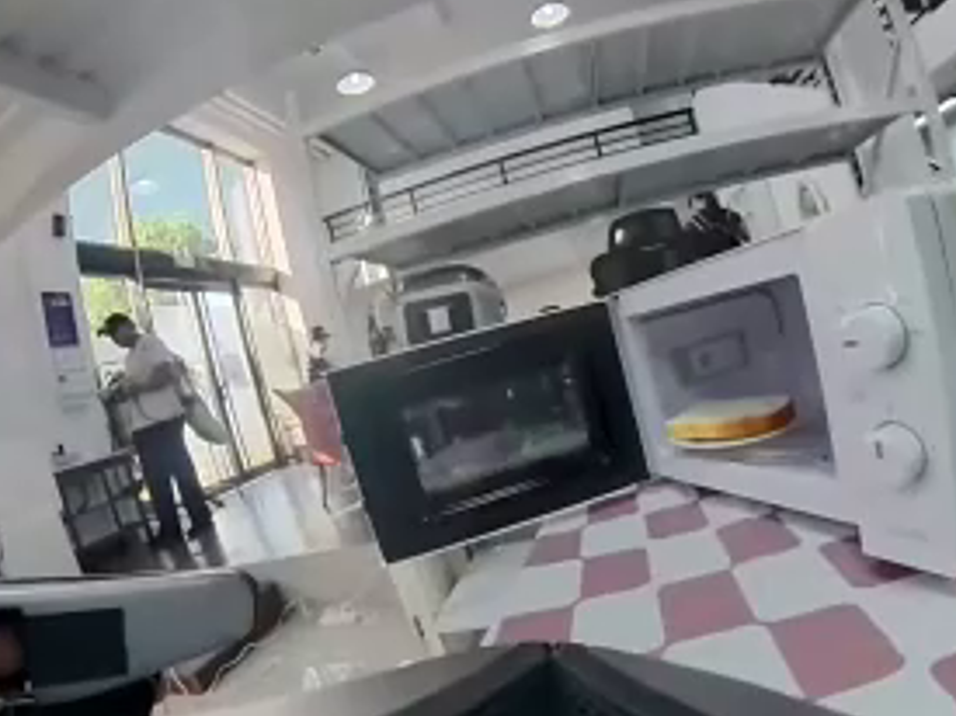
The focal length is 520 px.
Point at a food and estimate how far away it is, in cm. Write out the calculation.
Pixel: (731, 418)
Edge pixels: (668, 428), (792, 418)
Apparent span = √((792 − 668)² + (428 − 418)²) = 124 px
Real span ≈ 13.5 cm
Depth = focal length × real span ÷ apparent span = 520 × 13.5 ÷ 124 = 56.6 cm
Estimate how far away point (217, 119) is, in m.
4.732
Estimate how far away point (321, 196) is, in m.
1.508
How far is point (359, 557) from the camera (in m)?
2.341
